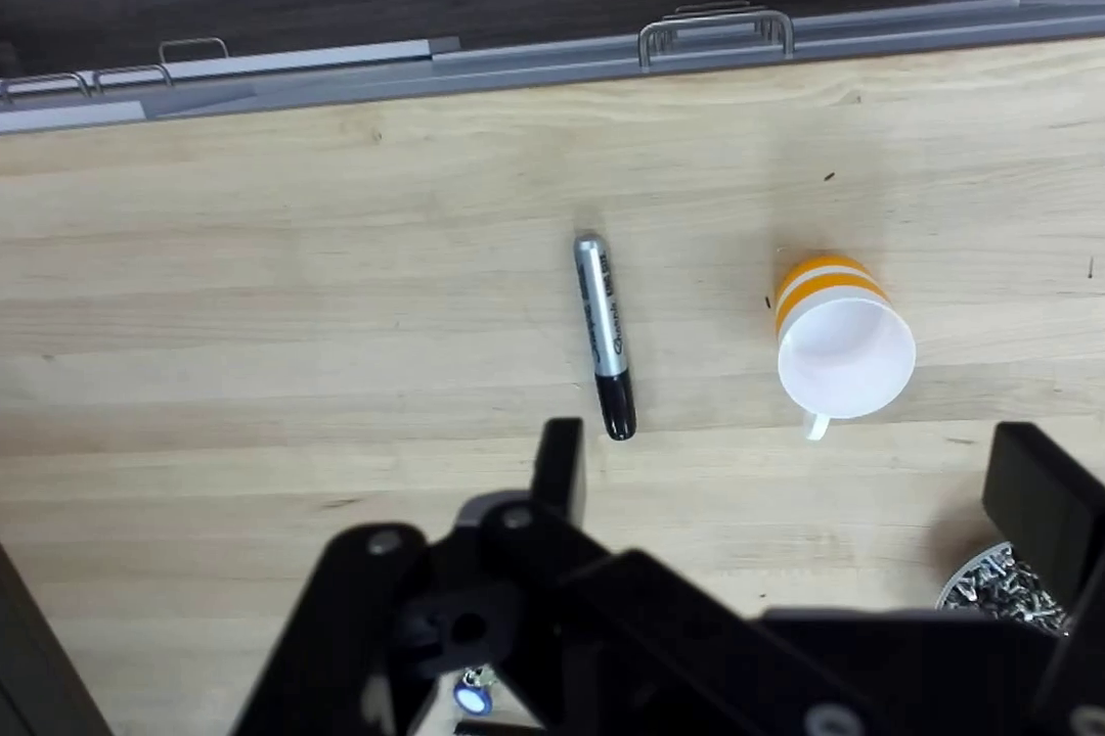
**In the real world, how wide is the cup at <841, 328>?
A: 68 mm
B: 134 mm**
A: 68 mm

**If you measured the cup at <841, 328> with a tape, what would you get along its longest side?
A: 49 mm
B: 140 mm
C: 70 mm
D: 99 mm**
D: 99 mm

